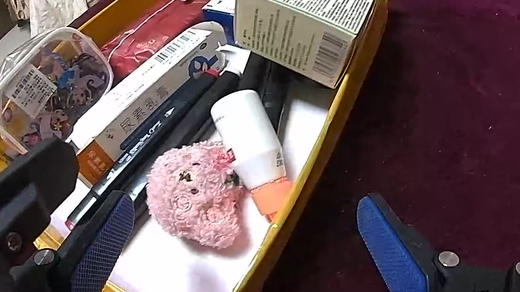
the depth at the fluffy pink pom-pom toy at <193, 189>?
The camera is 14.0 cm from the fluffy pink pom-pom toy at <193, 189>.
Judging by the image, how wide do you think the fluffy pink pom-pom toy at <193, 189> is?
About 4.7 cm across.
